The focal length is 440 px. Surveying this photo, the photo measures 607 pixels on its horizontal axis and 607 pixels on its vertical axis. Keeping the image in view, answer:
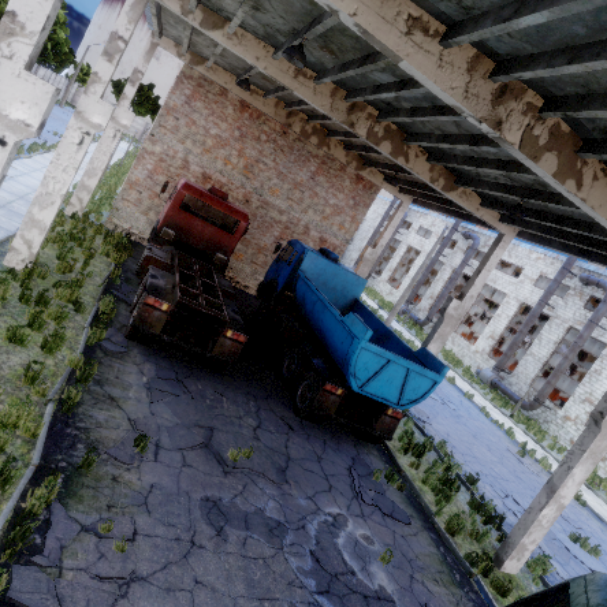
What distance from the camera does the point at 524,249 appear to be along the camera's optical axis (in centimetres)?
3725

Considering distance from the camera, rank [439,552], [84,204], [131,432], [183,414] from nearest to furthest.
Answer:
[131,432] < [183,414] < [439,552] < [84,204]

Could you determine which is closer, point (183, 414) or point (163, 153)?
point (183, 414)

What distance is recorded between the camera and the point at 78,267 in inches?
521

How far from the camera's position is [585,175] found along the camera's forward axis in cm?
759

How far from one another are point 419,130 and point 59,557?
38.8 feet

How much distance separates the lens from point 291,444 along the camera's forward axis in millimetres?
10904

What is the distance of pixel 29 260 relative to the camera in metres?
11.0

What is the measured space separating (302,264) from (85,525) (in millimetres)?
11178

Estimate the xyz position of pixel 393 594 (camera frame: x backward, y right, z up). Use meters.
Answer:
(-8.31, 1.56, -5.07)

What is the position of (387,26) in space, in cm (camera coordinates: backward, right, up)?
(-573, 116, 382)

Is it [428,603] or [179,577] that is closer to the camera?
[179,577]

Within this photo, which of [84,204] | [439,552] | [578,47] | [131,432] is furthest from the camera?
[84,204]

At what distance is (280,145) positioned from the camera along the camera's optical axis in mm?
19181

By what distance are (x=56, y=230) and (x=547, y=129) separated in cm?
1500

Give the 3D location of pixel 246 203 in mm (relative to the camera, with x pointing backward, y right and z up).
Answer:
(-19730, -2633, 4683)

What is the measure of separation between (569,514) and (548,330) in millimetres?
18160

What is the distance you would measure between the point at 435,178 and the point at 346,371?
6.67m

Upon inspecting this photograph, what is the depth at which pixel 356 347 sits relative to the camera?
36.1ft

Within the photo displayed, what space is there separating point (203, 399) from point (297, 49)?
7.84m

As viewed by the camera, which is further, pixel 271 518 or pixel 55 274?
pixel 55 274

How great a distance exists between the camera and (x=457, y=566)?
33.6 feet

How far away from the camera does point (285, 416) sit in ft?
39.4
